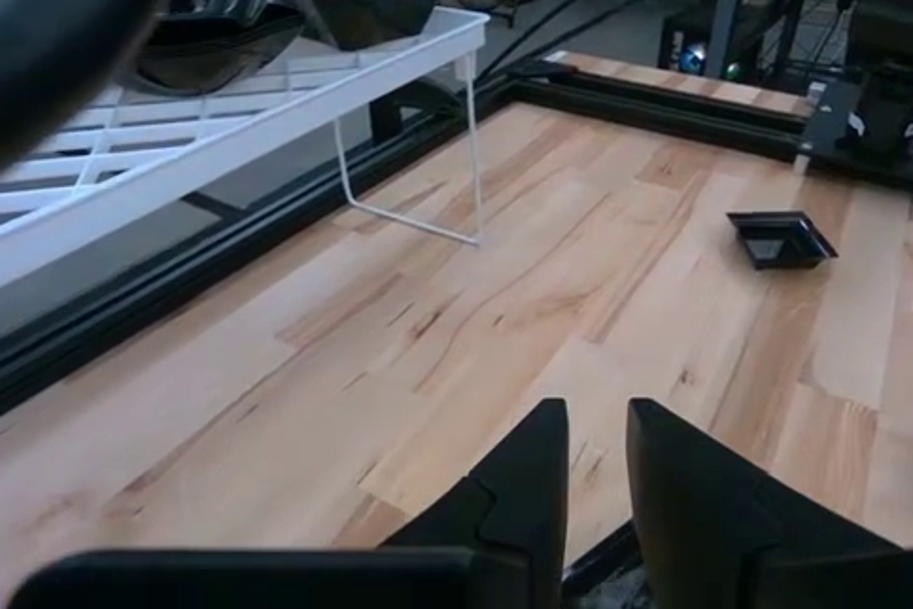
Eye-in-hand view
The distance separating the square mini plate at pixel 781,239 from the fingertips is 381 mm.
Pointing the fingers straight at the rack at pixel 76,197 calls for a shift of 155 mm left and 28 mm up.
The approach-axis offset between the TCP and the rack is 92 mm.
